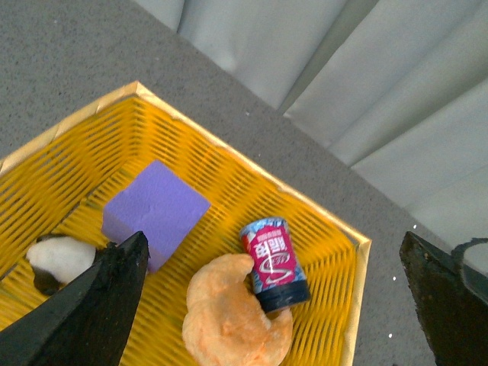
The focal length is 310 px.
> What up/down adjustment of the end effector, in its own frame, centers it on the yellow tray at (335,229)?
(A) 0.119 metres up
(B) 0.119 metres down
(B)
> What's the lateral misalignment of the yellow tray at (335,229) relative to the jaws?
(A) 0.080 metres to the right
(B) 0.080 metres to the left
(A)
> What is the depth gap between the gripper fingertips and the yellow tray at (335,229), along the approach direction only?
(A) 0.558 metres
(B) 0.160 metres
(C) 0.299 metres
(B)
